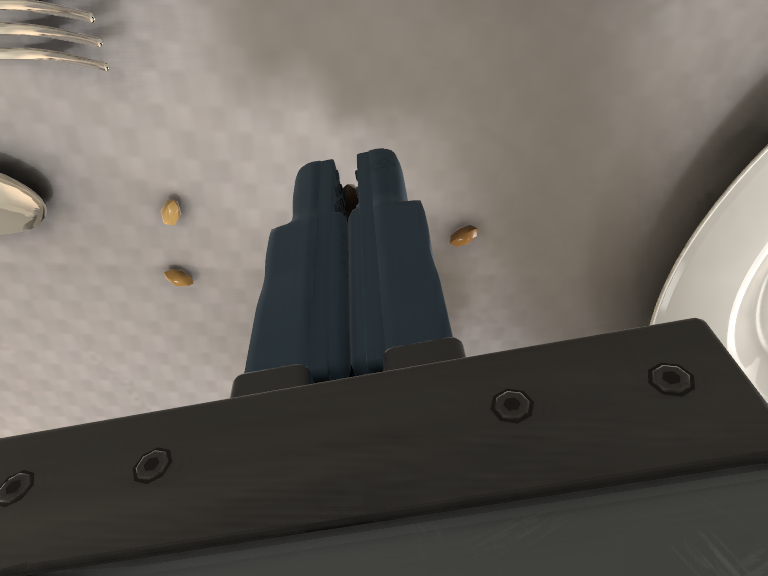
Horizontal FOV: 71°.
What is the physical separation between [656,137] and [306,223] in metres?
0.149

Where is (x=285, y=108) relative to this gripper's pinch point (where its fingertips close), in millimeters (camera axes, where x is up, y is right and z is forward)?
(37, -26, 35)

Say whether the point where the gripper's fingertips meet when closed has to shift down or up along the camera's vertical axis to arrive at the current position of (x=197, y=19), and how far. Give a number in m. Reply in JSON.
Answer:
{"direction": "up", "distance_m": 0.058}

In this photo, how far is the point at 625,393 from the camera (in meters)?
0.060

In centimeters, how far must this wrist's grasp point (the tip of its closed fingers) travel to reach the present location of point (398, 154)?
5.5

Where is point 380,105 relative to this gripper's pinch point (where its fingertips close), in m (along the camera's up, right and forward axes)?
(0.039, 0.007, 0.036)

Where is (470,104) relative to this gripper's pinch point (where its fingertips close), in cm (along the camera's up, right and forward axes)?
(3.9, 3.8, 3.7)

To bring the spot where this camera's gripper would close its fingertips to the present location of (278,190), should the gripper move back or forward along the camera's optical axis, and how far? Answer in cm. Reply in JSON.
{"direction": "forward", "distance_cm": 5.4}

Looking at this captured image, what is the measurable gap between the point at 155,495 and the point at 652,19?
19.3cm

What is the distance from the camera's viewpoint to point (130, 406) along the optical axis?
0.280 meters

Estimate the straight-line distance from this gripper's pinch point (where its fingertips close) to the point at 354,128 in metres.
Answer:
0.052

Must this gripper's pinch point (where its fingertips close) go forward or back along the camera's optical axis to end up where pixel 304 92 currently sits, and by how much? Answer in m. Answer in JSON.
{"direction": "forward", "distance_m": 0.032}

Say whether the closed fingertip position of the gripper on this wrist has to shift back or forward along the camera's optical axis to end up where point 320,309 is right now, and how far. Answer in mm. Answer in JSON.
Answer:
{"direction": "back", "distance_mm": 55}

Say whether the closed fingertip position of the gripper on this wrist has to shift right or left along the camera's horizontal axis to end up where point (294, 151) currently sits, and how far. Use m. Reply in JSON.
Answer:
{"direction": "left", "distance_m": 0.025}

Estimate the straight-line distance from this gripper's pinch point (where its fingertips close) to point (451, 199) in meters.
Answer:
0.070

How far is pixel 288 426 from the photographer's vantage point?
0.065 metres

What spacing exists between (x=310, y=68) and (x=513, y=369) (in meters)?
0.145

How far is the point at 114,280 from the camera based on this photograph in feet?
0.750

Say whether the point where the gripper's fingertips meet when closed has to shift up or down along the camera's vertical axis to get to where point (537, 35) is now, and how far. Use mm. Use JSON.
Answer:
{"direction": "up", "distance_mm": 57}

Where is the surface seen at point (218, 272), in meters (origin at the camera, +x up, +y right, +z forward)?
(0.007, -0.070, 0.229)
